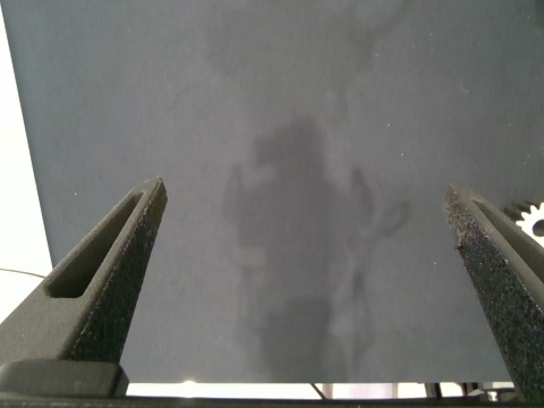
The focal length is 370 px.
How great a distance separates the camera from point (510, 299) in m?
0.088

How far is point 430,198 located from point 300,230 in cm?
11.7

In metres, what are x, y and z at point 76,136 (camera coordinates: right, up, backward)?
(-0.175, 0.060, -0.328)

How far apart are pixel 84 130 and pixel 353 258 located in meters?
0.268

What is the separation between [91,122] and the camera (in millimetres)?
324

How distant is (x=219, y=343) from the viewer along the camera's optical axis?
36.3cm

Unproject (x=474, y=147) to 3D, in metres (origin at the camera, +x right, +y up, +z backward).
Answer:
(0.172, 0.048, -0.310)

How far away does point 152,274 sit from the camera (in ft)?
1.155

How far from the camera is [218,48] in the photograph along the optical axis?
0.305 metres

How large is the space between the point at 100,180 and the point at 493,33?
1.169ft

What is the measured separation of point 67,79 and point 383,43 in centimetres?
27.0

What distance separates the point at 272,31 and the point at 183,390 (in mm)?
353

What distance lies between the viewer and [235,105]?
31.5cm

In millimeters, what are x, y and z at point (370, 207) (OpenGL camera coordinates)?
(87, -4, -327)

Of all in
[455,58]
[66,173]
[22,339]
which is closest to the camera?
[22,339]

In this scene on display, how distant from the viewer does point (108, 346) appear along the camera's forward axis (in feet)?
0.268

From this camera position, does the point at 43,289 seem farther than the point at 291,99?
No

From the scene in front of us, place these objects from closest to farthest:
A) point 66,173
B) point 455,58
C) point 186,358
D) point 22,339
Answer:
point 22,339
point 455,58
point 66,173
point 186,358

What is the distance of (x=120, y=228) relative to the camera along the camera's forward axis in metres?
0.100

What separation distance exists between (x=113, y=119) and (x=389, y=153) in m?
0.242

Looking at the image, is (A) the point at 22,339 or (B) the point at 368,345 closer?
(A) the point at 22,339

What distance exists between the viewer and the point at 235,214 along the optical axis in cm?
33.6

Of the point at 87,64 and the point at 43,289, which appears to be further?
the point at 87,64
